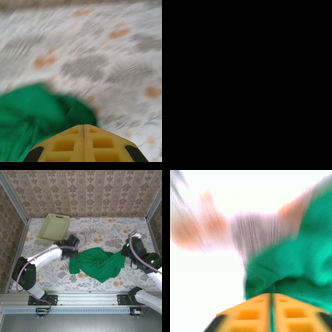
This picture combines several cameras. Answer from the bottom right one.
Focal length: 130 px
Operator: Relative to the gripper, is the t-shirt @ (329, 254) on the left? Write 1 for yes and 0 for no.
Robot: 0
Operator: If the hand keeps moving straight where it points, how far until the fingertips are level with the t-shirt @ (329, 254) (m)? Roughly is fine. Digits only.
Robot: 0.09
